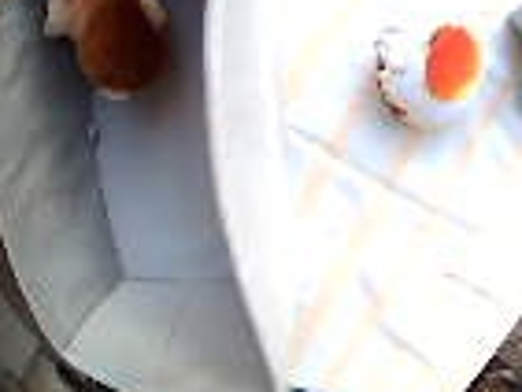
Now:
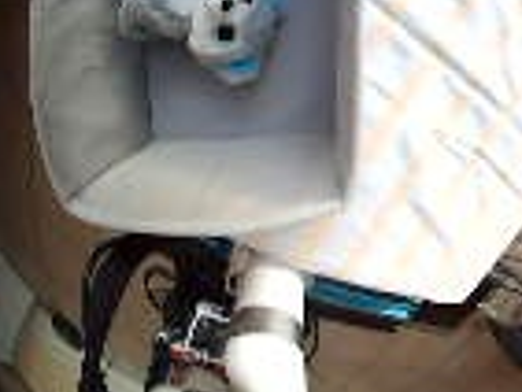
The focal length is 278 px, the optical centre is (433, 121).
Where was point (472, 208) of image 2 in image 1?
[449, 328]
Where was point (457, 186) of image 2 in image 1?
[429, 312]
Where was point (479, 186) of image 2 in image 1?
[455, 308]
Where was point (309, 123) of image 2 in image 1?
hidden
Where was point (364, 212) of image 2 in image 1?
[333, 343]
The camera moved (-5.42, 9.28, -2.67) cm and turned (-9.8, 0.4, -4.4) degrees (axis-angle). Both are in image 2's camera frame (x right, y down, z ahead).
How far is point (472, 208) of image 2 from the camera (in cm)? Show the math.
Match in image 1: (449, 328)
Lens distortion: too large to triangulate
Depth by eye ≈ 38.2 cm
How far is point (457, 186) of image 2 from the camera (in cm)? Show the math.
Match in image 1: (429, 312)
Lens distortion: too large to triangulate
Depth by eye ≈ 36.4 cm
